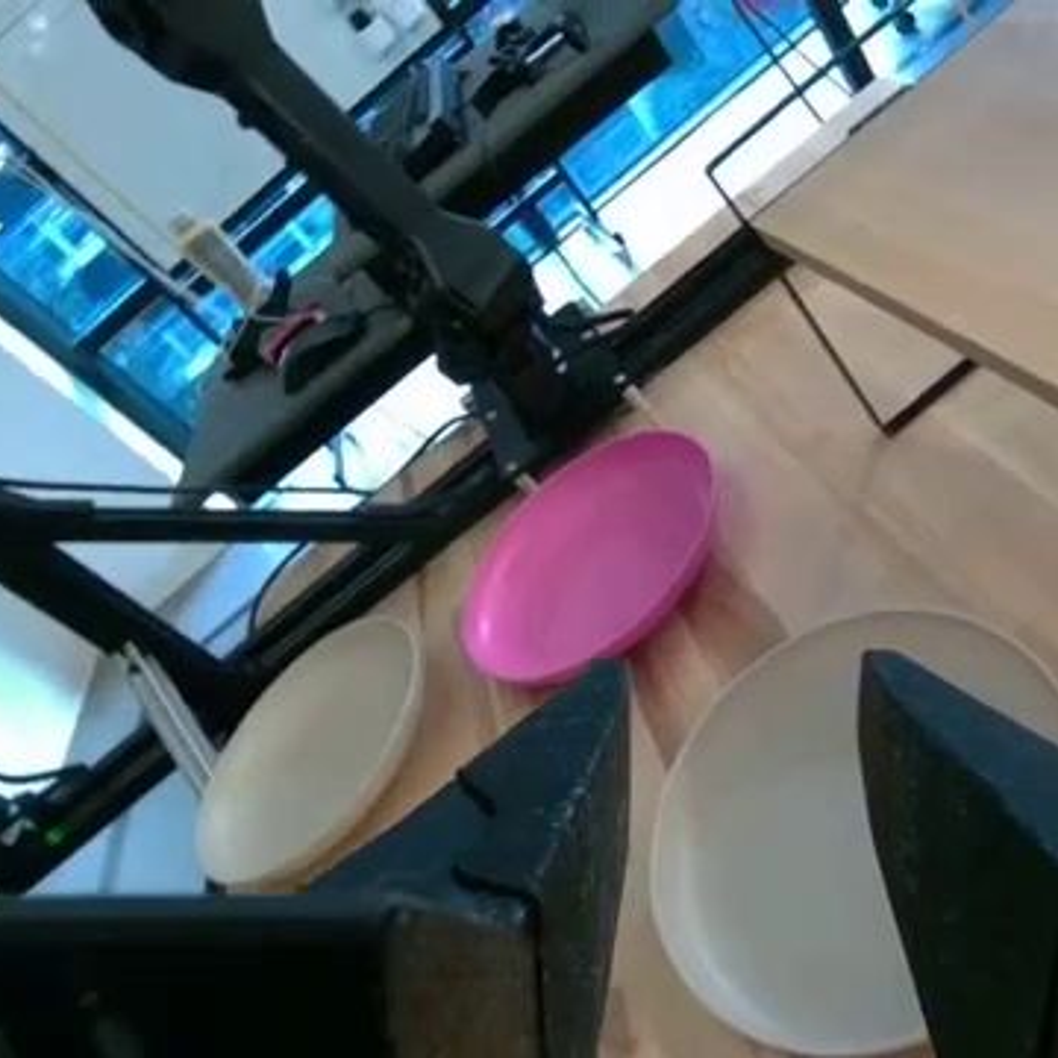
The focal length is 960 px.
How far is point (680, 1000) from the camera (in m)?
0.387
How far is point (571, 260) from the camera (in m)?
3.504
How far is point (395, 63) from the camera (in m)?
2.930
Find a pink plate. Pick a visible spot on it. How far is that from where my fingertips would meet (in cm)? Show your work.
Where the fingertips would meet: at (749, 694), depth ≈ 10.9 cm
Pink plate: at (601, 545), depth ≈ 63.0 cm
Forward = object depth - fingertip depth = 63.0 - 10.9 = 52.1 cm
Right of the fingertips ≈ -4.7 cm
Down from the fingertips ≈ -1.0 cm
Total distance = sqrt(forward^2 + right^2 + down^2) = sqrt(52.1^2 + (-4.7)^2 + (-1.0)^2) = 52.3 cm
